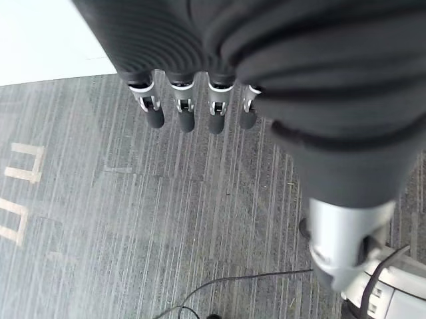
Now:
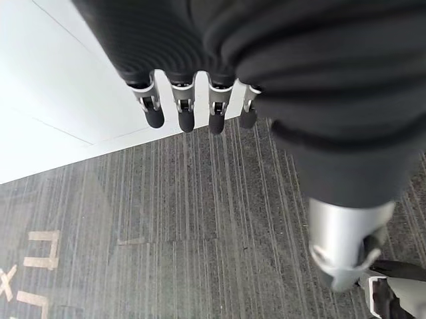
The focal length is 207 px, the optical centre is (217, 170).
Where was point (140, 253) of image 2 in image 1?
[125, 182]
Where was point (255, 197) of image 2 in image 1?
[250, 149]
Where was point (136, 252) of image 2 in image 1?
[121, 180]
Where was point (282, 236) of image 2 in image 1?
[265, 189]
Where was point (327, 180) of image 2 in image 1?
on the gripper
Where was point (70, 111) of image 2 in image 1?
[69, 12]
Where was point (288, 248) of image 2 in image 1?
[267, 201]
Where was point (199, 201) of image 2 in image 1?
[192, 143]
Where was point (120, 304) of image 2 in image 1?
[100, 224]
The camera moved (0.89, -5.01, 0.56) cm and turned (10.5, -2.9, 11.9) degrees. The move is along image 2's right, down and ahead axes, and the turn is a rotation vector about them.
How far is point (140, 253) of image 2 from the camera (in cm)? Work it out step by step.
Match in image 1: (125, 182)
Lens distortion: small
With the camera's turn undone = (125, 182) rotated by (-10.5, 2.9, -11.9) degrees = (143, 238)
Shift in y = 238 - 253 = -15 px
Pixels from centre = 238 - 170 = 68 px
Depth = (focal length · move down - pixels from centre · move ahead) / shift = (207 · (-5.01) - 68 · 0.56) / (-15) = (-1037.07 - 38.08) / (-15) = -1075.15 / (-15) = 71.7 cm
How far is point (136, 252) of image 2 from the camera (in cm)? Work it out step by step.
Match in image 1: (121, 180)
Lens distortion: small
With the camera's turn undone = (121, 180) rotated by (-10.5, 2.9, -11.9) degrees = (138, 237)
Shift in y = 237 - 252 = -15 px
Pixels from centre = 237 - 170 = 67 px
Depth = (focal length · move down - pixels from centre · move ahead) / shift = (207 · (-5.01) - 67 · 0.56) / (-15) = (-1037.07 - 37.52) / (-15) = -1074.59 / (-15) = 71.6 cm
